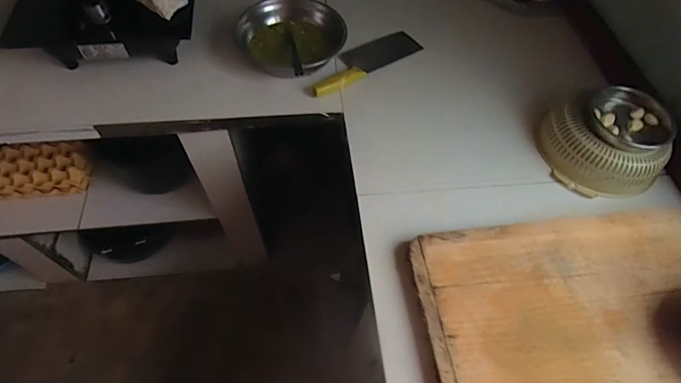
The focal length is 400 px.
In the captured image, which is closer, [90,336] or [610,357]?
[610,357]

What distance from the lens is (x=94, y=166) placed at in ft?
3.57

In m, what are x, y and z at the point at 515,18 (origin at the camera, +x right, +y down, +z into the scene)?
(0.450, -0.445, 1.018)

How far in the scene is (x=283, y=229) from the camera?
1357 mm

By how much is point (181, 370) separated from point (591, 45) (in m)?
1.50

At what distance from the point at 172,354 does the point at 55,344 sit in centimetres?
40.8

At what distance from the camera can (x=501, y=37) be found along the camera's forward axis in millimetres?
1068

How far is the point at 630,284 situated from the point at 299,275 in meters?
0.97

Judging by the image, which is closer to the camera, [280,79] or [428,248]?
[428,248]

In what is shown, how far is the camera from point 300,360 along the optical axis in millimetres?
1319

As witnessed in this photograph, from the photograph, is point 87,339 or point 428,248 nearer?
point 428,248

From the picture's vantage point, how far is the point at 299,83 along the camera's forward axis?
810 millimetres

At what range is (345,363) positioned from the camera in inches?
50.31

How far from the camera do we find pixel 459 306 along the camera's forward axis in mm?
556

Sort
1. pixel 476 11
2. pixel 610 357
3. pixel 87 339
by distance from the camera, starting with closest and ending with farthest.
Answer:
pixel 610 357 → pixel 476 11 → pixel 87 339

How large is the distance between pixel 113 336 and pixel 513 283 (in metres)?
1.33

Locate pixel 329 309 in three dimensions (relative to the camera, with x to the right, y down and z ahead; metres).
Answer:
(-0.036, 0.397, 1.337)

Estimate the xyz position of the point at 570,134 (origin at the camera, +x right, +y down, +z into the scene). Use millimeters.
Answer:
(409, -101, 704)

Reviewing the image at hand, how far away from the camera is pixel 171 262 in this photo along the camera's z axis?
1.37m

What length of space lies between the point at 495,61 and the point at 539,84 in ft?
0.46

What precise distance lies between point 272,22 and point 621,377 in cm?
84.7

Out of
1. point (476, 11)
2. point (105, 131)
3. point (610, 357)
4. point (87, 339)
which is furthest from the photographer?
point (87, 339)

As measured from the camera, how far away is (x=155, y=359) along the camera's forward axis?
4.368 ft
